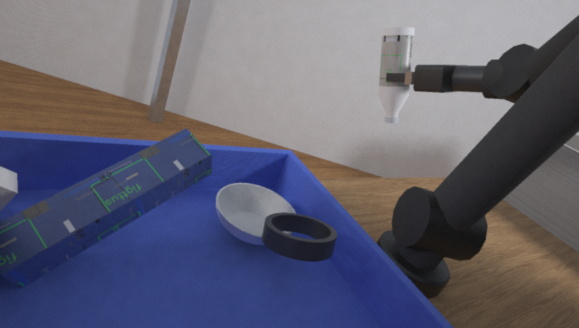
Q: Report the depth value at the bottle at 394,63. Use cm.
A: 77.8 cm
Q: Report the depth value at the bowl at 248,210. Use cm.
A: 56.2 cm
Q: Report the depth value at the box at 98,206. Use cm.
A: 35.3 cm
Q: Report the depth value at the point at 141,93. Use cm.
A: 272.4 cm
